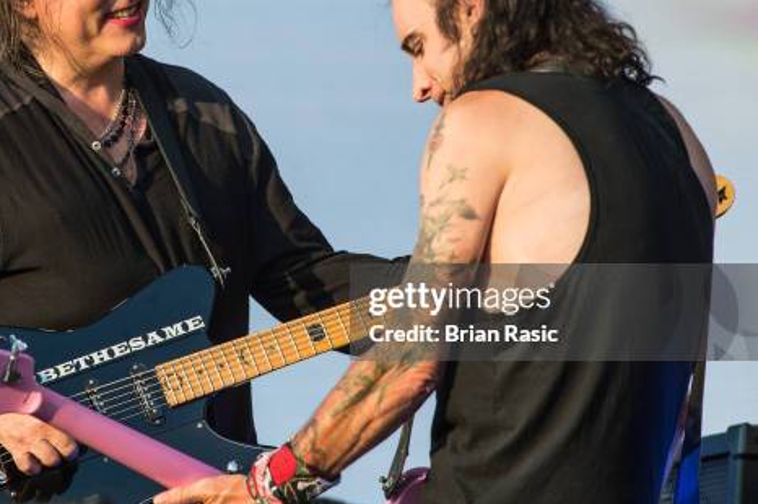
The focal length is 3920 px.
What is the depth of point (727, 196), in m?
8.11
